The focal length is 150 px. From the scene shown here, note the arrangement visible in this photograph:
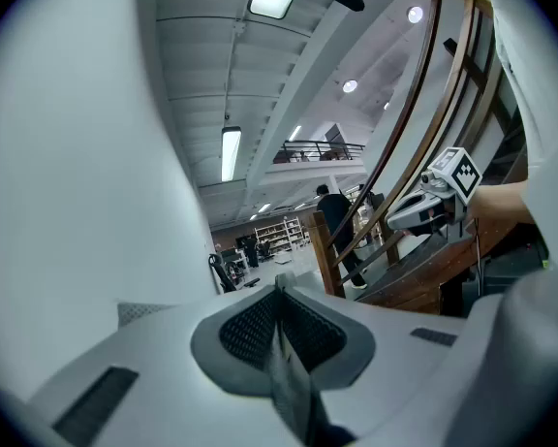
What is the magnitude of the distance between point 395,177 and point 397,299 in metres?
1.697

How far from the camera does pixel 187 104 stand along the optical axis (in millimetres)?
964

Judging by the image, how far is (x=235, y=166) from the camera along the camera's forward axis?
2.529 meters

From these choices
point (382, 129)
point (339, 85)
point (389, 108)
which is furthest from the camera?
point (339, 85)

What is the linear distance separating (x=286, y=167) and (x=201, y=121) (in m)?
2.564

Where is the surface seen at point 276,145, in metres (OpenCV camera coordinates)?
(-0.032, -1.095, 1.893)

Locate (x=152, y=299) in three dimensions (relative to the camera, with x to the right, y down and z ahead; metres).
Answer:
(-0.412, 0.255, 0.358)

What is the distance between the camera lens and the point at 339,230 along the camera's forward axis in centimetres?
125.3

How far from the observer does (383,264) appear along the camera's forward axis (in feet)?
8.064

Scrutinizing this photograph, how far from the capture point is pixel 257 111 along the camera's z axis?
4.536 feet

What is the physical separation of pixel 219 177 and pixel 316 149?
11.086ft

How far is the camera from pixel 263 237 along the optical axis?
6044mm

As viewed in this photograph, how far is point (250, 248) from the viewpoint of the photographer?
5.585 metres

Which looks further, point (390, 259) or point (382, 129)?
point (390, 259)

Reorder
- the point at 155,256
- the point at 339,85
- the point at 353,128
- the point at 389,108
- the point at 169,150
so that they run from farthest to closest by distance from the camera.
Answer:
1. the point at 353,128
2. the point at 339,85
3. the point at 389,108
4. the point at 169,150
5. the point at 155,256

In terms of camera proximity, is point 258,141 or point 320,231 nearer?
point 320,231

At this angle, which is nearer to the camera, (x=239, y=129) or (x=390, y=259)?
(x=239, y=129)

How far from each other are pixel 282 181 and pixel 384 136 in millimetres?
2413

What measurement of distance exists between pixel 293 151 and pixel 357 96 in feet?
13.258

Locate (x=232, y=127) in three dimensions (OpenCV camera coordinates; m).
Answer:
(-0.435, -0.905, 1.179)

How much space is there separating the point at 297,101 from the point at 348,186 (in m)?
4.972

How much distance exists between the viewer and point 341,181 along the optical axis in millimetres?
5129

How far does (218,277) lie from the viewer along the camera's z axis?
2.373 m
